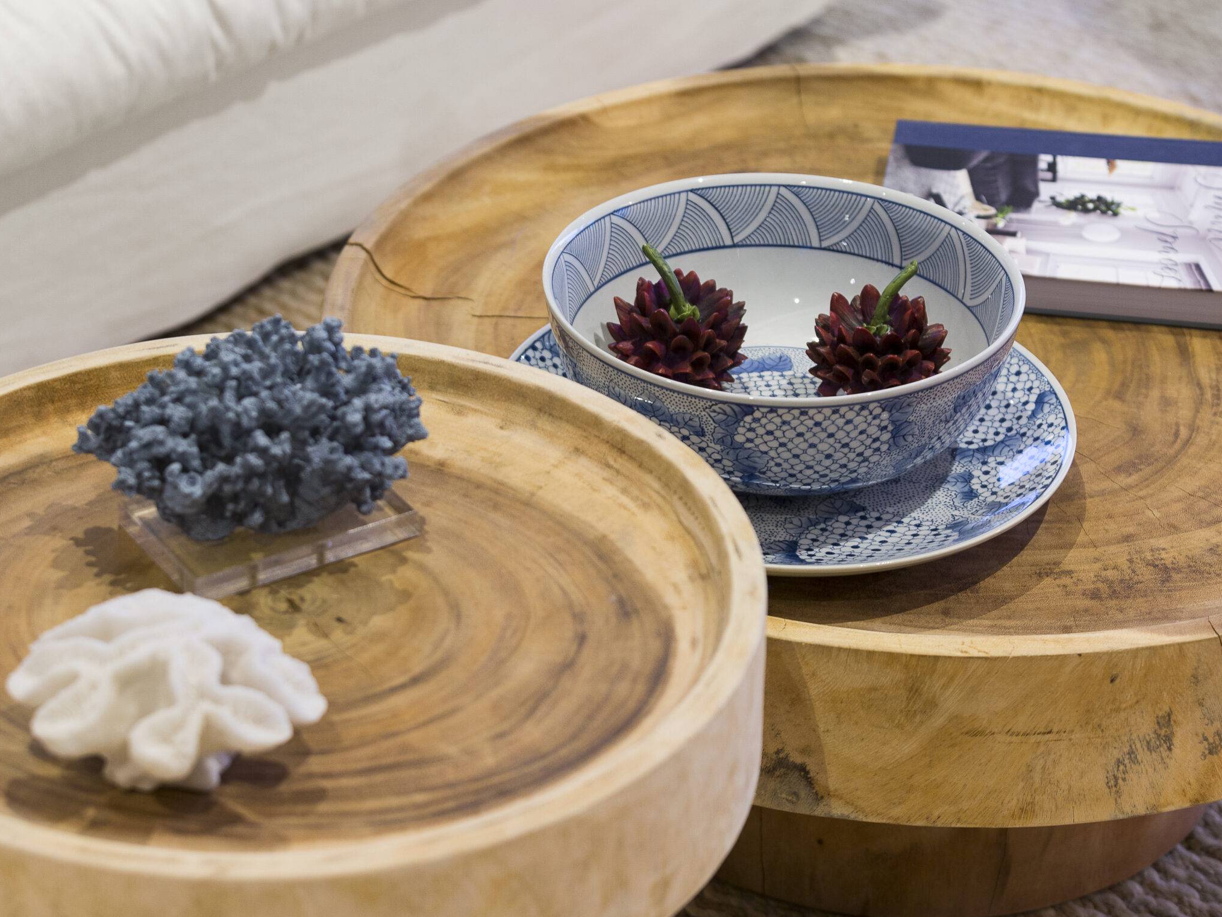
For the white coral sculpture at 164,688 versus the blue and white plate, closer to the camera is the white coral sculpture.
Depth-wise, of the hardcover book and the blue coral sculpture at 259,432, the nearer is the blue coral sculpture.
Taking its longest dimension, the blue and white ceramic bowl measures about 0.32 m.
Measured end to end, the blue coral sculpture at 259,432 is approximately 0.19 m.
